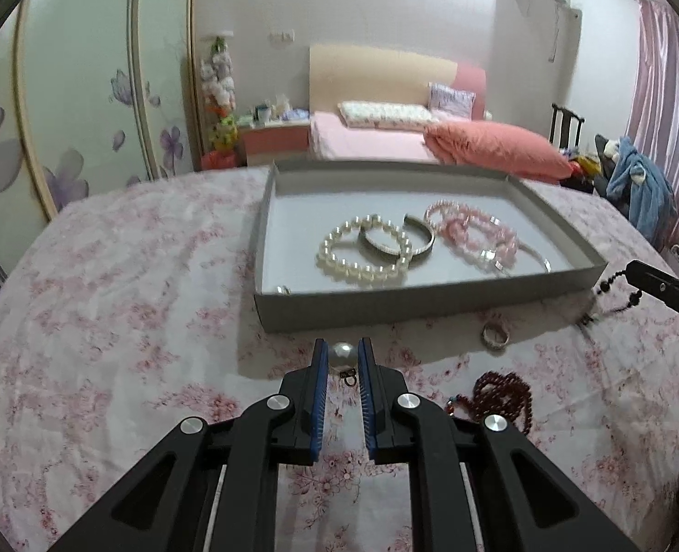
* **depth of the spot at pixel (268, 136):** 5.5 feet
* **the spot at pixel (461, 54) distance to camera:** 5.4 feet
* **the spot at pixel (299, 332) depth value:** 0.6 feet
